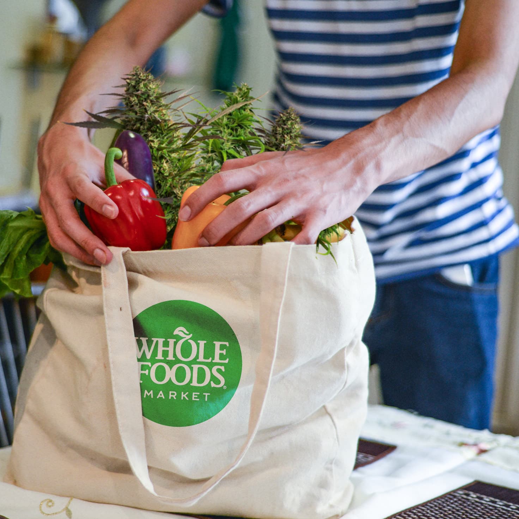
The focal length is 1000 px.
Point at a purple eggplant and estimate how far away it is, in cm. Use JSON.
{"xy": [136, 156], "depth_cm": 98.8}
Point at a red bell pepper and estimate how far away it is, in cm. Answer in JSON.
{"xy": [130, 213], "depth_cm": 93.7}
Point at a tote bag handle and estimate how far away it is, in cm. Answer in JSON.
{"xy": [130, 361], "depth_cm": 91.1}
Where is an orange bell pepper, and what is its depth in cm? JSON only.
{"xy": [201, 222], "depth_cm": 92.7}
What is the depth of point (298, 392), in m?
0.916
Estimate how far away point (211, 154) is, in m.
1.018
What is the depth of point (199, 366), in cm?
90.3
